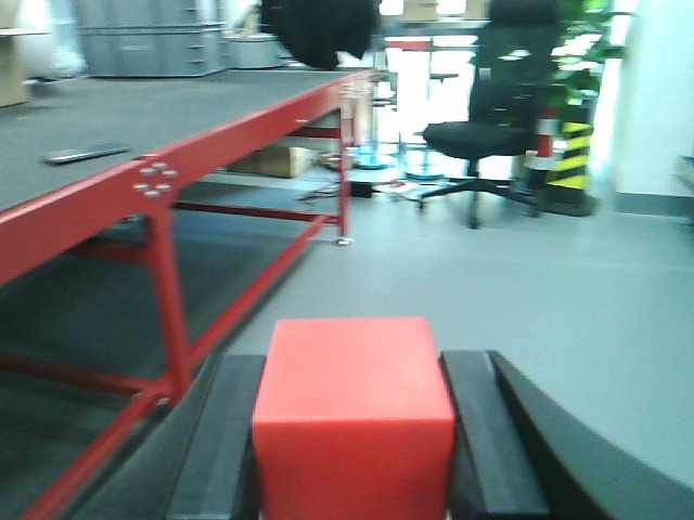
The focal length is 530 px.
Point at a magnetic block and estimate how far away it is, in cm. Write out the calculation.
Position in the image: (355, 419)
Endpoints: (254, 418), (453, 418)
Size in pixels = 453 - 254 = 199 px
Physical size ≈ 3.3 cm
Depth = focal length · physical size / size in pixels = 530 · 3.3 / 199 = 8.8 cm
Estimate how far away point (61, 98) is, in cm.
179.3
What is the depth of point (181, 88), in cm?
210.5
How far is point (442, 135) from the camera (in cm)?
266.9
